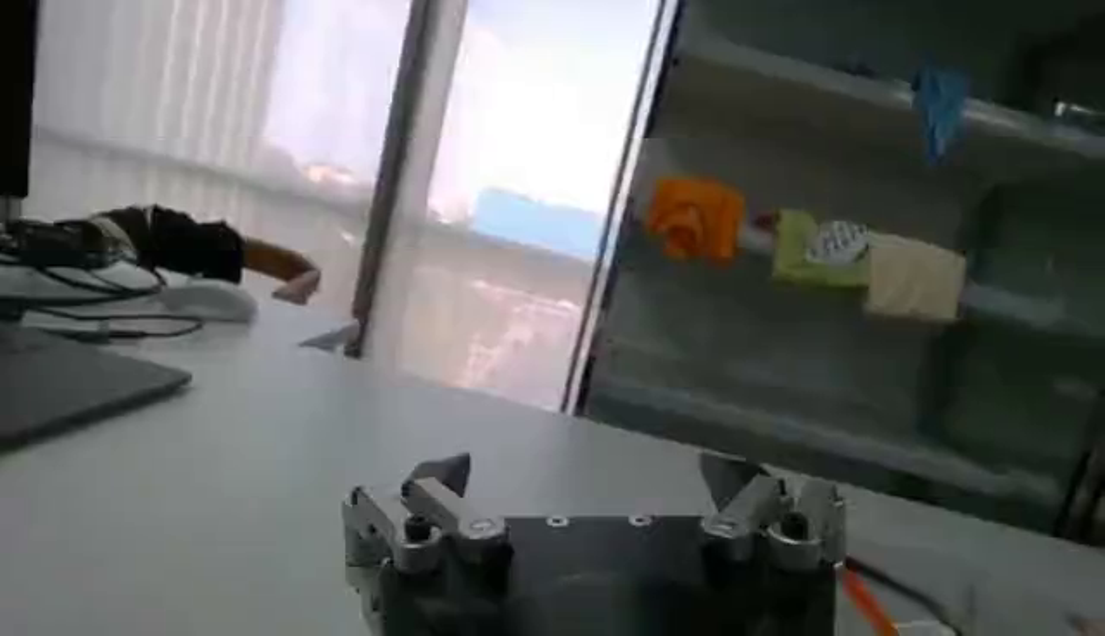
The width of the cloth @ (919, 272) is 195 millimetres.
